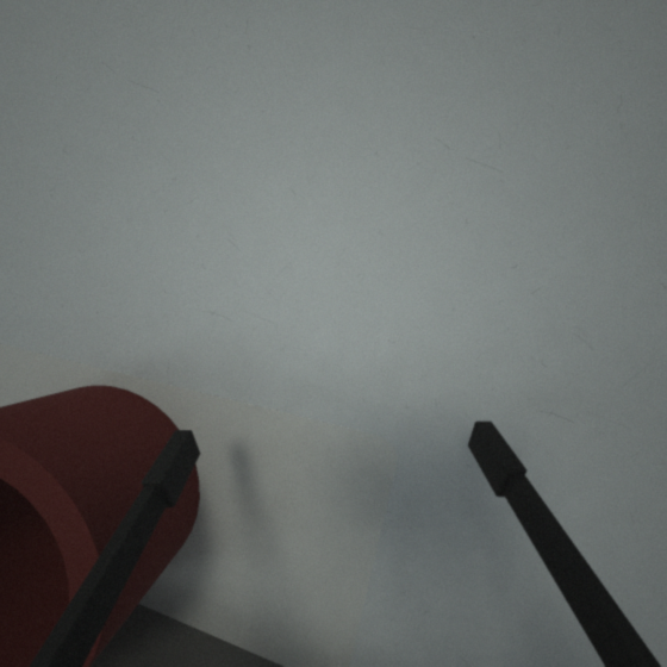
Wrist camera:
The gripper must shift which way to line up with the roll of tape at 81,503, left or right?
Left
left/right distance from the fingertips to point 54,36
127 millimeters to the left
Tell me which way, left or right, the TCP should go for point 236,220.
Left
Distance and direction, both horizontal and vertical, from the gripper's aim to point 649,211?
123 millimeters to the right, 73 millimeters up
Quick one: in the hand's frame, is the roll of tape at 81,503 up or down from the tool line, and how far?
6 millimeters down
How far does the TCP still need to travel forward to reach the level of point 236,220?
61 millimeters
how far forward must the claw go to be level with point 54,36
105 millimeters
